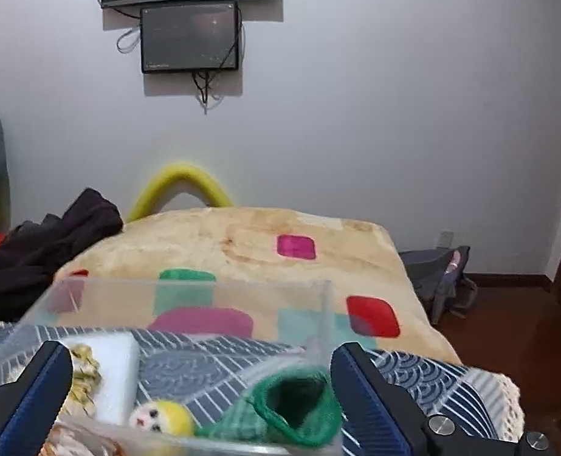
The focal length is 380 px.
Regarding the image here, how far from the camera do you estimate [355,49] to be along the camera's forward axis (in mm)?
1437

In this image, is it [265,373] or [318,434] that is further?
[265,373]

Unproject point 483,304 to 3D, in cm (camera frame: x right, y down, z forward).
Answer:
(106.6, 36.3, 171.3)

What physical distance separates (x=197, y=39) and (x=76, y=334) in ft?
4.321

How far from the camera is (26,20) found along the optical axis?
4.081ft

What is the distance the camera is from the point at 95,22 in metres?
1.304

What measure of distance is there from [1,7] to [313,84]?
151.3cm

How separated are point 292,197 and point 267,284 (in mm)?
1356

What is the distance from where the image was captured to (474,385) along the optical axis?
0.287 meters

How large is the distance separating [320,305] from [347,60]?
1394 mm

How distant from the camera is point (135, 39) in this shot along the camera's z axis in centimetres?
135.5

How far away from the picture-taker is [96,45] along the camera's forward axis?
1344mm

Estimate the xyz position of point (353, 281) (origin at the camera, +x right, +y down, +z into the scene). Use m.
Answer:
(0.143, 0.101, 0.717)

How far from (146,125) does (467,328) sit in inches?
66.14

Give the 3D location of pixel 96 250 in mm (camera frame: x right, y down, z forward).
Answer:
(-370, 43, 700)

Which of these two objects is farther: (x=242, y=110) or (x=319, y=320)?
(x=242, y=110)

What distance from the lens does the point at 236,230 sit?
2.770 ft

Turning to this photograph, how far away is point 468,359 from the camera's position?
1341 mm

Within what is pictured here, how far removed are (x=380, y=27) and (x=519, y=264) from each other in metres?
1.461

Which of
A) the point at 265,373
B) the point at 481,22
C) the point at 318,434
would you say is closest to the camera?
the point at 318,434

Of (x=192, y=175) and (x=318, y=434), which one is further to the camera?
(x=192, y=175)

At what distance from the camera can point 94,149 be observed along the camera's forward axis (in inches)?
59.42

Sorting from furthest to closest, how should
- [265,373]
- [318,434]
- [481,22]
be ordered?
[481,22] > [265,373] > [318,434]
